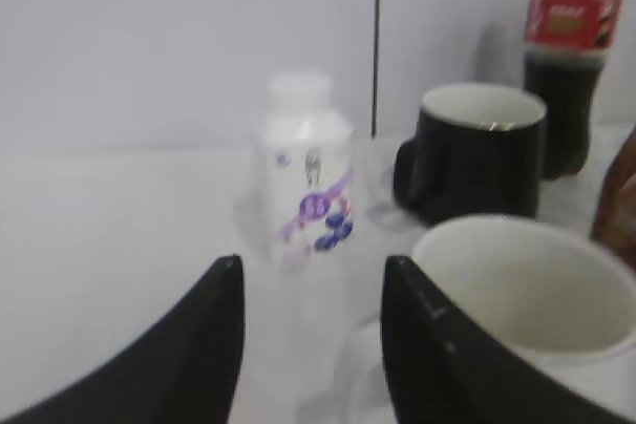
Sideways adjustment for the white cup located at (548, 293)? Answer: Right: 9.6 centimetres.
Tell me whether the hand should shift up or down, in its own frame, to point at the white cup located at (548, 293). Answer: Down.
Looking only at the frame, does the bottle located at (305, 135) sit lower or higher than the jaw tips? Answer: Higher.
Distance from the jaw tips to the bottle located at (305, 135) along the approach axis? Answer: Approximately 17.5 centimetres.
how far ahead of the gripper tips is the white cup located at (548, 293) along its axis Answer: Approximately 7.3 centimetres.
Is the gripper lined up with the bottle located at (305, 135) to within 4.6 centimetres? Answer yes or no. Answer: Yes.
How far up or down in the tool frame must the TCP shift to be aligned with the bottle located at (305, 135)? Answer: Down: 2.2 centimetres.
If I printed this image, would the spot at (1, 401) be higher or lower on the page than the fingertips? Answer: Lower.
